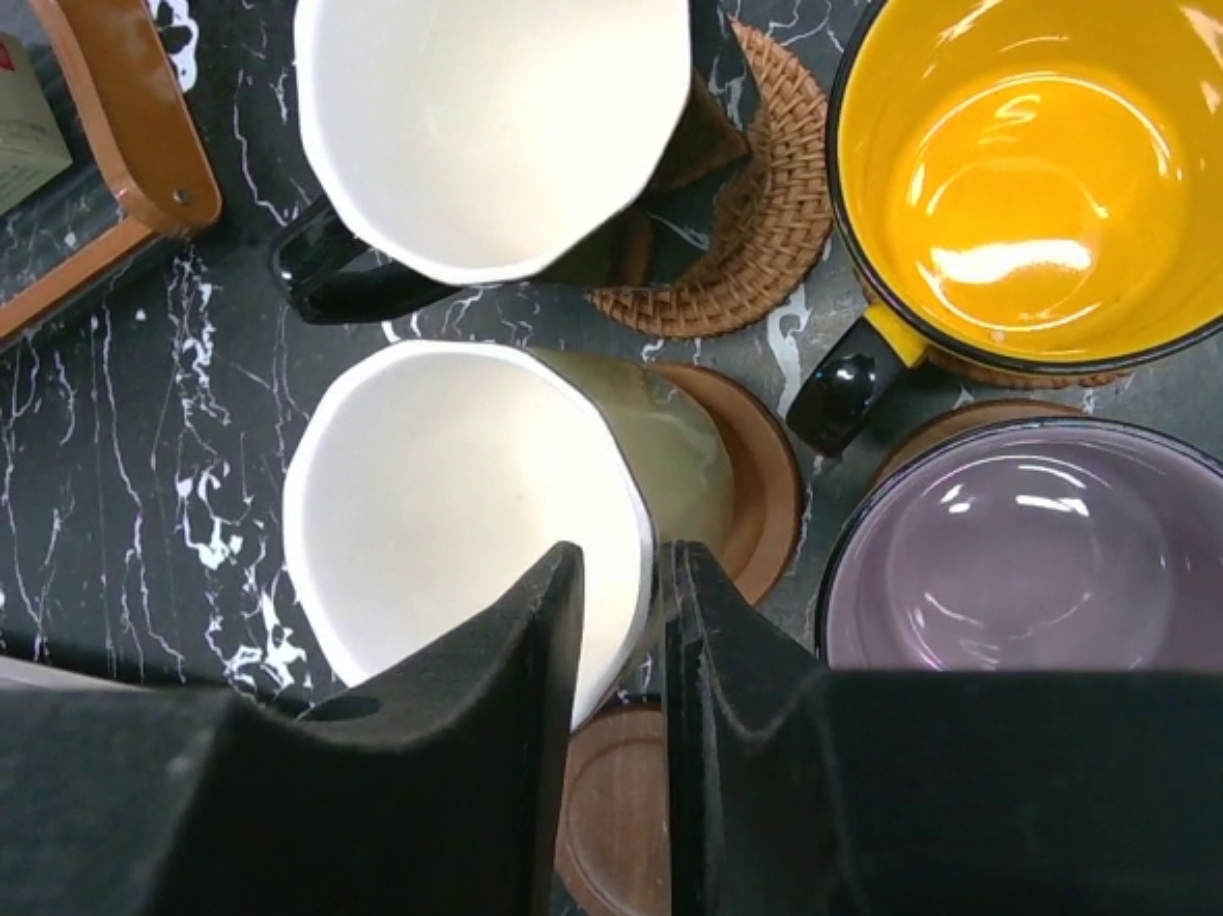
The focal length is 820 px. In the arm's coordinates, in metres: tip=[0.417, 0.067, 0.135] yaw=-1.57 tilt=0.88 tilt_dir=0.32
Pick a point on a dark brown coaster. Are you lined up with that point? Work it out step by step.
Dark brown coaster: at (768, 481)
Where the gripper would land if it went straight down: (698, 522)
Offset right in the picture ≈ 0.004 m
Offset up in the picture ≈ 0.005 m
Picture right, in the arm's axes = (cos(yaw), sin(yaw)) = (cos(-1.57), sin(-1.57)) = (0.001, -1.000)
Picture up, in the arm's axes = (-sin(yaw), cos(yaw)) = (1.000, 0.001)
Move = offset right · picture right + offset up · picture up = 0.004 · (0.001, -1.000) + 0.005 · (1.000, 0.001) = (0.005, -0.004) m
Goal = tip + move = (0.417, 0.067) + (0.005, -0.004) = (0.422, 0.063) m
Length of the move = √(0.005² + (-0.004)²) = 0.006 m
Lined up (within 0.02 m)? 0.006 < 0.02, so yes
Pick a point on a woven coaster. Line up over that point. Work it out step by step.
Woven coaster: at (768, 247)
Where the gripper would land if it went straight down: (698, 522)
Offset right in the picture ≈ 0.004 m
Offset up in the picture ≈ 0.077 m
Picture right, in the arm's axes = (cos(yaw), sin(yaw)) = (cos(-1.57), sin(-1.57)) = (0.001, -1.000)
Picture up, in the arm's axes = (-sin(yaw), cos(yaw)) = (1.000, 0.001)
Move = offset right · picture right + offset up · picture up = 0.004 · (0.001, -1.000) + 0.077 · (1.000, 0.001) = (0.077, -0.004) m
Goal = tip + move = (0.417, 0.067) + (0.077, -0.004) = (0.494, 0.063) m
Length of the move = √(0.077² + (-0.004)²) = 0.077 m
Lined up to begin with (within 0.02 m)? 0.077 ≥ 0.02, so no
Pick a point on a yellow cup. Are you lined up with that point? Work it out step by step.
Yellow cup: at (1081, 160)
Where the gripper would land if it went straight down: (698, 522)
Offset right in the picture ≈ 0.089 m
Offset up in the picture ≈ 0.094 m
Picture right, in the arm's axes = (cos(yaw), sin(yaw)) = (cos(-1.57), sin(-1.57)) = (0.001, -1.000)
Picture up, in the arm's axes = (-sin(yaw), cos(yaw)) = (1.000, 0.001)
Move = offset right · picture right + offset up · picture up = 0.089 · (0.001, -1.000) + 0.094 · (1.000, 0.001) = (0.094, -0.089) m
Goal = tip + move = (0.417, 0.067) + (0.094, -0.089) = (0.511, -0.022) m
Length of the move = √(0.094² + (-0.089)²) = 0.129 m
Lined up (within 0.02 m)? 0.129 ≥ 0.02, so no
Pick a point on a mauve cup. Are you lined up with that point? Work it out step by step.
Mauve cup: at (1043, 544)
Where the gripper would land if it went straight down: (698, 522)
Offset right in the picture ≈ 0.083 m
Offset up in the picture ≈ -0.010 m
Picture right, in the arm's axes = (cos(yaw), sin(yaw)) = (cos(-1.57), sin(-1.57)) = (0.001, -1.000)
Picture up, in the arm's axes = (-sin(yaw), cos(yaw)) = (1.000, 0.001)
Move = offset right · picture right + offset up · picture up = 0.083 · (0.001, -1.000) + (-0.010) · (1.000, 0.001) = (-0.010, -0.083) m
Goal = tip + move = (0.417, 0.067) + (-0.010, -0.083) = (0.407, -0.016) m
Length of the move = √((-0.010)² + (-0.083)²) = 0.084 m
Lined up (within 0.02 m)? 0.084 ≥ 0.02, so no
